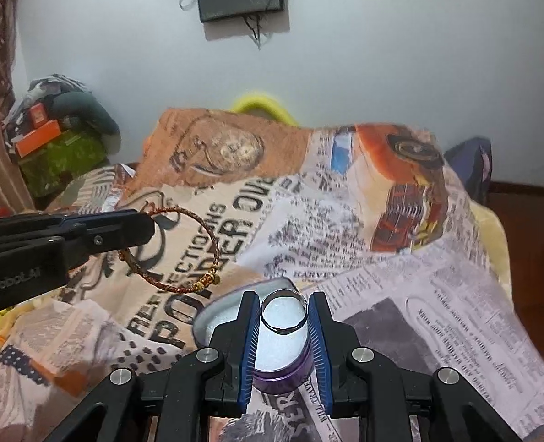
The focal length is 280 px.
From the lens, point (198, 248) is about 0.338 m away.
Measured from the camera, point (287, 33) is 1.109 m away.
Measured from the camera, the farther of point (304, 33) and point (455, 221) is point (304, 33).
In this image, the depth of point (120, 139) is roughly 1.552 m.
